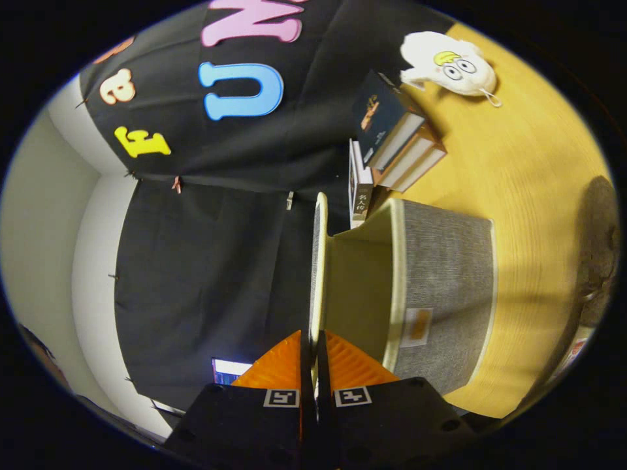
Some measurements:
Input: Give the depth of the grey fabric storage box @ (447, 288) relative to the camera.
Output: about 16.5 cm
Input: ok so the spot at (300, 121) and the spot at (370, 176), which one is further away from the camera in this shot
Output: the spot at (300, 121)
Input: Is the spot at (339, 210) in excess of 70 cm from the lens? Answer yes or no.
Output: yes
